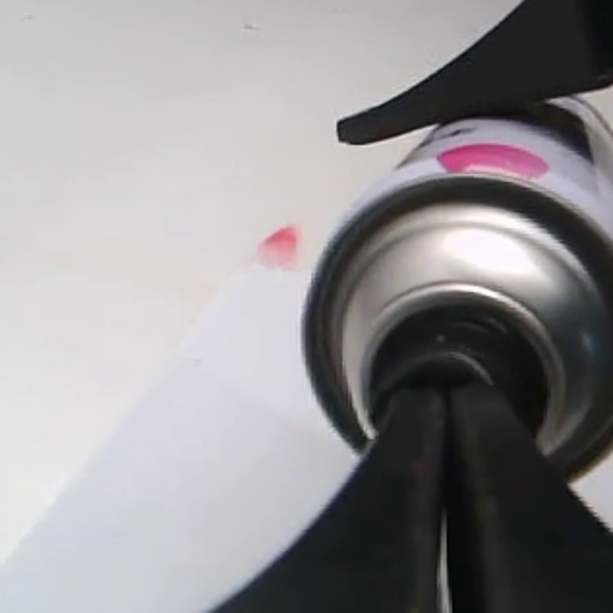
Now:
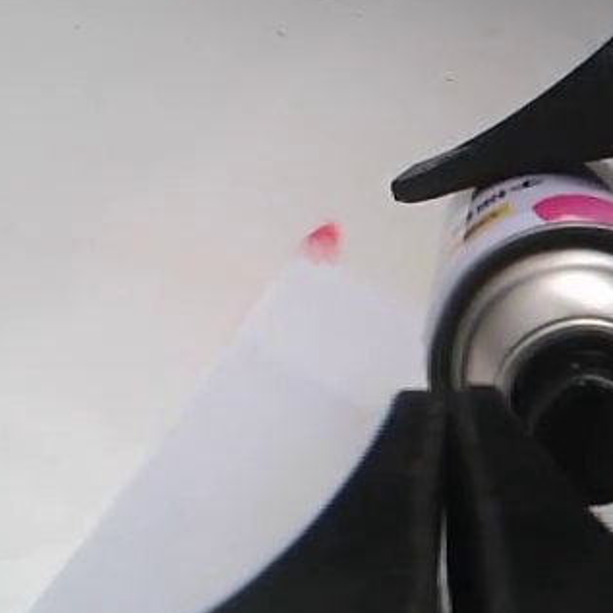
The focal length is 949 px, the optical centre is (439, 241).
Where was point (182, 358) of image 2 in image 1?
[117, 372]
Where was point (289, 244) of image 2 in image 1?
[243, 250]
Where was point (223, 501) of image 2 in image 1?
[150, 531]
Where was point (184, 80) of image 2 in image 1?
[141, 75]
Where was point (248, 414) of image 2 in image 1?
[185, 434]
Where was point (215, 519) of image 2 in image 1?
[140, 550]
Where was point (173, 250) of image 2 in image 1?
[115, 255]
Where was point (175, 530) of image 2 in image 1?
[94, 563]
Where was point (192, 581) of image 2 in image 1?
out of view
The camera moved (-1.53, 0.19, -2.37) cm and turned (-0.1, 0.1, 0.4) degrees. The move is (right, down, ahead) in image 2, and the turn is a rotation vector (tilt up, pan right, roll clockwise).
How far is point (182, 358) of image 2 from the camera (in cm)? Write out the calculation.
In image 1: (117, 372)
Lens distortion: small
Without the rotation = (117, 372) rotated by (0.1, -0.1, -0.4) degrees = (116, 373)
Disparity in x = 116 − 182 = -66 px
Pixels from centre = 116 − 439 = -323 px
Depth = (focal length × move right − pixels from centre × move ahead) / disparity = (949 × (-1.53) − (-323) × (-2.37)) / (-66) = (-1451.97 − 765.51) / (-66) = -2217.48 / (-66) = 33.6 cm
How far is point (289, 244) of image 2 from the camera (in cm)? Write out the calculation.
In image 1: (243, 250)
Lens distortion: small
Without the rotation = (243, 250) rotated by (0.1, -0.1, -0.4) degrees = (241, 250)
Disparity in x = 241 − 289 = -48 px
Pixels from centre = 241 − 439 = -198 px
Depth = (focal length × move right − pixels from centre × move ahead) / disparity = (949 × (-1.53) − (-198) × (-2.37)) / (-48) = (-1451.97 − 469.26) / (-48) = -1921.23 / (-48) = 40.0 cm
